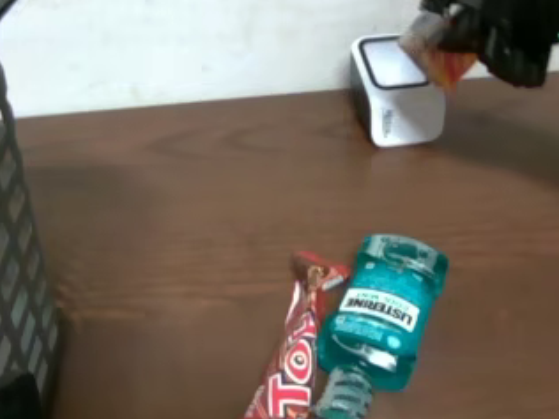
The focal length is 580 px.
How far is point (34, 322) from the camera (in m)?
0.357
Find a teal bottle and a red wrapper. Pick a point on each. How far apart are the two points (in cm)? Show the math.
Teal bottle: at (375, 326), depth ≈ 41.0 cm
Red wrapper: at (273, 416), depth ≈ 37.7 cm
Gap in the image plane ≈ 8.8 cm
Depth gap = 41.0 − 37.7 = 3.3 cm
Total distance = √(gap in the image plane² + depth gap²) = √(8.8² + 3.3²) = 9.4 cm
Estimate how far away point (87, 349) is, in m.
0.439
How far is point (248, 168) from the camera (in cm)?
62.1
